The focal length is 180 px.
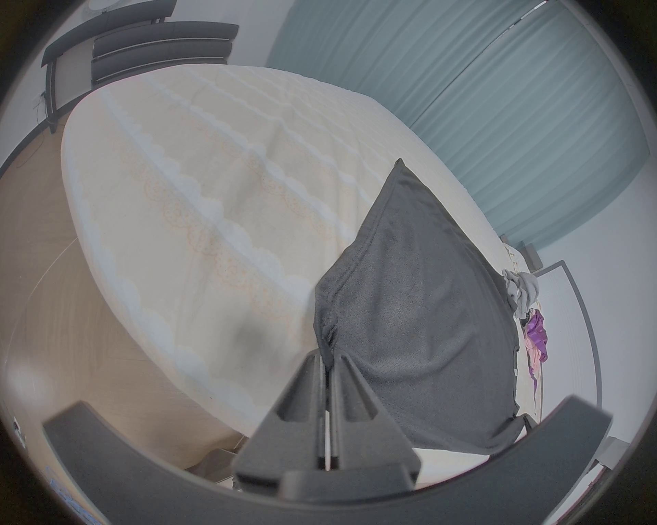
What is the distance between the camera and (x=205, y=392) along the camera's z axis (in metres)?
0.072

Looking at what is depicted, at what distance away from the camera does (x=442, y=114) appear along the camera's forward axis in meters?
0.958

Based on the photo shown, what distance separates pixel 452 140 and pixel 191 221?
1718 mm

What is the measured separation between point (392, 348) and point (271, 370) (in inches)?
3.52

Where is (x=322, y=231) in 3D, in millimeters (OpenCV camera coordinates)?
(-4, -26, 149)

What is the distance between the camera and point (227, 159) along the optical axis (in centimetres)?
12.9

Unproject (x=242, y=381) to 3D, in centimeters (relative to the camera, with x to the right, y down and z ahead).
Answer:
(-4.7, 6.6, 8.1)

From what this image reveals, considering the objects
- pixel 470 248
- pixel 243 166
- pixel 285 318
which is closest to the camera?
pixel 285 318

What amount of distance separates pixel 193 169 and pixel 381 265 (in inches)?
7.00

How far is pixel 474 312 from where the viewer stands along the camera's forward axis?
22.4 cm

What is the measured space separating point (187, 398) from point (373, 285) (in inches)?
5.92

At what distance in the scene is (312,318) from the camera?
11.3 centimetres

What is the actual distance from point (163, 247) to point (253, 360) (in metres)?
0.086

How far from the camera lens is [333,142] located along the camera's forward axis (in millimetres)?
235

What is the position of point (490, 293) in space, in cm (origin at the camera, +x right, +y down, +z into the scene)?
(36.6, 7.0, 30.7)

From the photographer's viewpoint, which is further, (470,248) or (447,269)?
(470,248)

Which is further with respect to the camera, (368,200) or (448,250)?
(448,250)

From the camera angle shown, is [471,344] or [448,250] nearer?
[471,344]

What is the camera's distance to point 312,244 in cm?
13.8

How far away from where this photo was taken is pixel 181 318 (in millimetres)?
78

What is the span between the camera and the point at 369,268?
14.8 centimetres

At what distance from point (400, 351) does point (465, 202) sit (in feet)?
2.822

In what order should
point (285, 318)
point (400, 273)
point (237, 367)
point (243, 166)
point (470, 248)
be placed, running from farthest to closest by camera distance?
point (470, 248), point (400, 273), point (243, 166), point (285, 318), point (237, 367)
